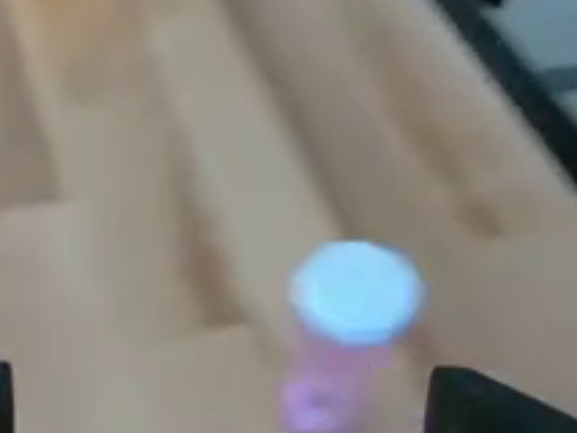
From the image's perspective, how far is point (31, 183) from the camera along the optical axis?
0.297m

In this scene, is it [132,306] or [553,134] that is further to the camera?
[553,134]

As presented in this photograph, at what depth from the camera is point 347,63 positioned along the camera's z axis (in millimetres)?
366

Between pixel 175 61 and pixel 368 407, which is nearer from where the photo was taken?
pixel 368 407

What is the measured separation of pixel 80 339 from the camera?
25.9cm

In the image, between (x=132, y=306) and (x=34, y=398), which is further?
(x=132, y=306)

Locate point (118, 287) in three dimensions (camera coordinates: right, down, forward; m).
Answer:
(-0.054, 0.022, 0.275)

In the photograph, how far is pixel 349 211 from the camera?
312 mm

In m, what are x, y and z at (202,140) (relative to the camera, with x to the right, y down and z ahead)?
(-0.032, -0.028, 0.324)

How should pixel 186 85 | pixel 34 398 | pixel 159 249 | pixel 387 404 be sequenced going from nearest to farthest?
1. pixel 34 398
2. pixel 387 404
3. pixel 159 249
4. pixel 186 85

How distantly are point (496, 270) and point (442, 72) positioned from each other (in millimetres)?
102

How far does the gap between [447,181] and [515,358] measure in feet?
0.245

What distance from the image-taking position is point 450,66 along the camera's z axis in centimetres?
37.4

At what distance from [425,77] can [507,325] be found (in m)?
0.120

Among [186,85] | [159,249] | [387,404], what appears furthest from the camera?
[186,85]

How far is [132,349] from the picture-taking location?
0.260 meters

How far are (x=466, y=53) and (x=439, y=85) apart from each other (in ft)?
0.090

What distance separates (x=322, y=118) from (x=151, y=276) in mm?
101

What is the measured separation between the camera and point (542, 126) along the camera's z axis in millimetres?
356

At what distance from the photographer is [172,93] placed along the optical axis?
0.339m

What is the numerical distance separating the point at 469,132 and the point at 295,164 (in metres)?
0.072

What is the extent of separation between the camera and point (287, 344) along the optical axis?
0.891 feet

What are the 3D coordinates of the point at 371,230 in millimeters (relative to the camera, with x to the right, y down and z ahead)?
(27, 5, 308)
